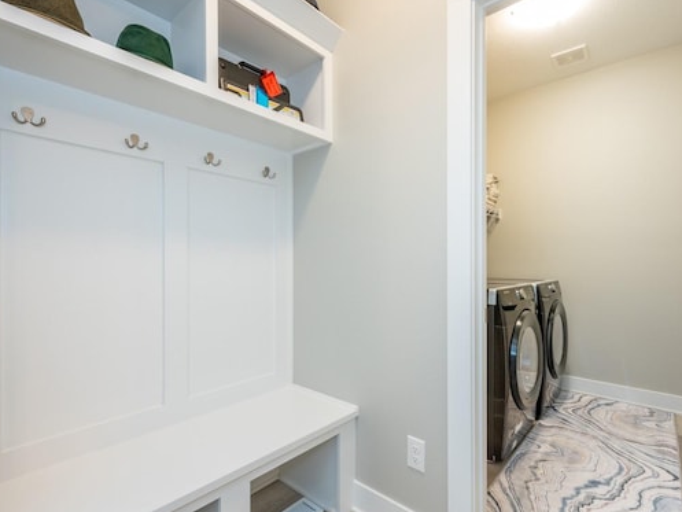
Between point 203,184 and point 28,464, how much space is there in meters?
1.09

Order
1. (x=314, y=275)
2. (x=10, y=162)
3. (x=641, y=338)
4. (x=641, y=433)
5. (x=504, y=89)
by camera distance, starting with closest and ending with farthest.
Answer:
(x=10, y=162) < (x=314, y=275) < (x=641, y=433) < (x=641, y=338) < (x=504, y=89)

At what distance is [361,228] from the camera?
153 centimetres

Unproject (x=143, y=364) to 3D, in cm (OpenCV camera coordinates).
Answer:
(-74, 41, 138)

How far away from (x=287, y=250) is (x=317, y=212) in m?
0.27

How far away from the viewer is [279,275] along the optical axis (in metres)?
1.80

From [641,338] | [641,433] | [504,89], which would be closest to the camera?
[641,433]

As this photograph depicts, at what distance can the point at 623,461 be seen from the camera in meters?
1.81

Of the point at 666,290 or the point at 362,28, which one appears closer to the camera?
the point at 362,28

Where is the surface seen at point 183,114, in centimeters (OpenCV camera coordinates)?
(-59, -53, 140)

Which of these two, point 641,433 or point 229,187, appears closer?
point 229,187

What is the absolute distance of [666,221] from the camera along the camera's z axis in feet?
7.86

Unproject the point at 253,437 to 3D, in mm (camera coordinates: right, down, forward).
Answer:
(-323, 675, 1337)

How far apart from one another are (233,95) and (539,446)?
237cm

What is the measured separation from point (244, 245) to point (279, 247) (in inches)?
7.4

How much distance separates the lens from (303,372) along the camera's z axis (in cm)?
179

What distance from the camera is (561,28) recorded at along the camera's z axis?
2.22 meters

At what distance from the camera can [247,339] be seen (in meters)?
1.68

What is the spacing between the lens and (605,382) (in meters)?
2.65

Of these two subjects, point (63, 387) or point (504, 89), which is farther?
point (504, 89)

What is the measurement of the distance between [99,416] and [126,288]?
45 centimetres

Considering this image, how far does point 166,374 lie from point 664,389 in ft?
10.4

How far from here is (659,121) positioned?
95.4 inches
